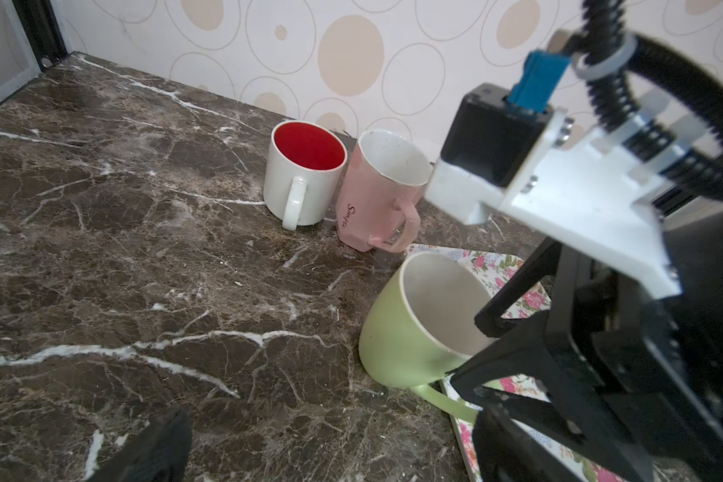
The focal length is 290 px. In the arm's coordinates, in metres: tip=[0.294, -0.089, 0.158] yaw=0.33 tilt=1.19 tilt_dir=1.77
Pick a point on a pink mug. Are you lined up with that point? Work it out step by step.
Pink mug: pixel (376, 192)
Spot straight below the gripper: (264, 476)
Error right in the picture ~ 0.061 m
Error up in the picture ~ 0.197 m
Picture right, in the arm's axes = (cos(yaw), sin(yaw)) = (cos(0.33), sin(0.33)) = (0.946, 0.324)
Picture up, in the arm's axes = (-sin(yaw), cos(yaw)) = (-0.324, 0.946)
Move = error right * picture right + error up * picture up = 0.061 * (0.946, 0.324) + 0.197 * (-0.324, 0.946) = (-0.006, 0.206) m
Target = tip + move = (0.294, -0.089) + (-0.006, 0.206) = (0.288, 0.117) m
Distance to move = sqrt((-0.006)**2 + 0.206**2) = 0.206 m
Lined up (within 0.02 m)? 0.206 >= 0.02, so no
